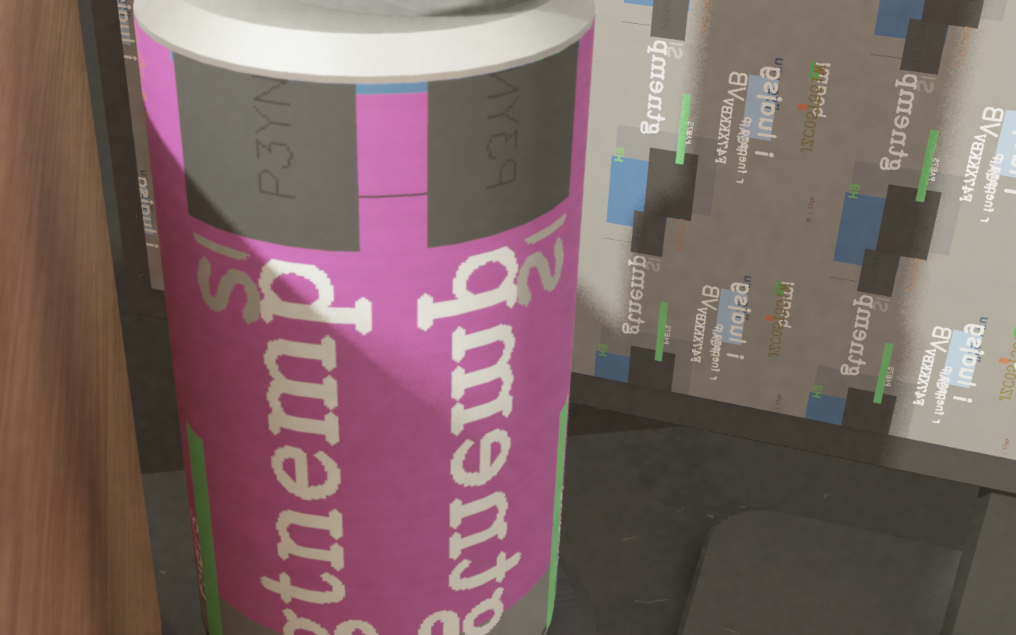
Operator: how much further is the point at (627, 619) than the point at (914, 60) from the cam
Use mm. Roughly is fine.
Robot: By about 144 millimetres.
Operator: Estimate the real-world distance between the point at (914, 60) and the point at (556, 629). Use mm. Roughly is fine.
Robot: About 161 millimetres, straight-line.
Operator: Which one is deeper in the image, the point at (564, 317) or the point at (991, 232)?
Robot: It's the point at (991, 232).
